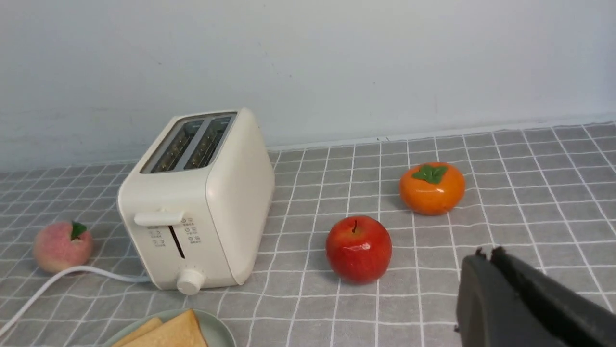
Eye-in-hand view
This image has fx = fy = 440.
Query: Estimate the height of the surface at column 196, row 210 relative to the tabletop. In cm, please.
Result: 14.1
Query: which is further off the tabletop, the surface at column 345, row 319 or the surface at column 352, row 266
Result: surface at column 352, row 266
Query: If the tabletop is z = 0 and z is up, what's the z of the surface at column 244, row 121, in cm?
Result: 16.4
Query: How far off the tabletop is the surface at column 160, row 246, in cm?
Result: 9.6
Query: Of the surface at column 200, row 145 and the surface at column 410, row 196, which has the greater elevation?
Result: surface at column 200, row 145
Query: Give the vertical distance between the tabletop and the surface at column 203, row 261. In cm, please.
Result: 6.9
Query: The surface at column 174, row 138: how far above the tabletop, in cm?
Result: 16.8
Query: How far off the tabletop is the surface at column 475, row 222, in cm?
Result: 0.0
